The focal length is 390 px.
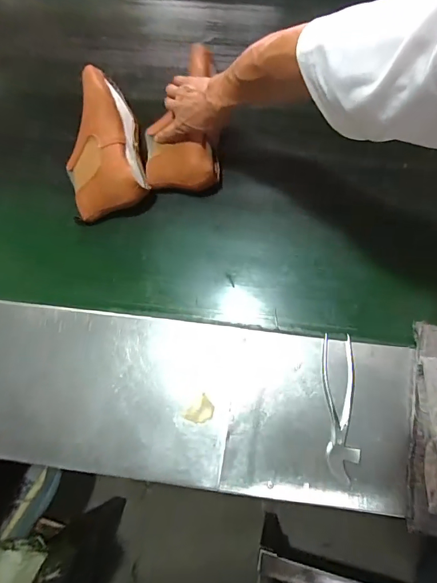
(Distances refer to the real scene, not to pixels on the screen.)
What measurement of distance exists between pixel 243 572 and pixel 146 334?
3.390 ft

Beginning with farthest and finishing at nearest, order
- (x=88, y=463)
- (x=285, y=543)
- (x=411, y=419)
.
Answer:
1. (x=285, y=543)
2. (x=88, y=463)
3. (x=411, y=419)

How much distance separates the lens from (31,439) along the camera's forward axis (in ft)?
2.136

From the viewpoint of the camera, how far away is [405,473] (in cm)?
54.6

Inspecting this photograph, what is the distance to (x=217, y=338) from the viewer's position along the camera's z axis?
643 millimetres

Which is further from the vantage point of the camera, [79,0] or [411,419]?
[79,0]

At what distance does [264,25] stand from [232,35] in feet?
0.260

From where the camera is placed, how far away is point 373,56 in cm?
26.6

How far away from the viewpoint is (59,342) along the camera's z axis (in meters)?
0.686

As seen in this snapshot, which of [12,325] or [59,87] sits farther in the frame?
[59,87]

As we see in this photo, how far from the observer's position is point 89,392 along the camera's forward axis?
66.1 cm

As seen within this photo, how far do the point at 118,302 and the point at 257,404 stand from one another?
28.3cm

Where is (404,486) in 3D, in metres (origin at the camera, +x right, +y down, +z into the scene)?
(0.254, 0.251, 0.542)

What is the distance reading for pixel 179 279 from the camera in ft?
2.335

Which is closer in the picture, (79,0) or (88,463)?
(88,463)

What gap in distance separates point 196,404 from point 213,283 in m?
0.192

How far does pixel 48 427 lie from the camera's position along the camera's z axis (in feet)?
2.134

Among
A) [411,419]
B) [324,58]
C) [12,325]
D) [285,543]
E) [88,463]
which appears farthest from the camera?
[285,543]

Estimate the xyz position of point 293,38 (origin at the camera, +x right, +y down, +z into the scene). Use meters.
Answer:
(0.072, -0.243, 0.333)

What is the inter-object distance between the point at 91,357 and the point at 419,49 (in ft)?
1.991

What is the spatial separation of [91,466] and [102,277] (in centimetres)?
28.5

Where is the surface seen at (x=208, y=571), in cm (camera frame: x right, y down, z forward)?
(-0.4, 79.4, 133.7)

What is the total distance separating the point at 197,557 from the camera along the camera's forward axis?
1.339 meters
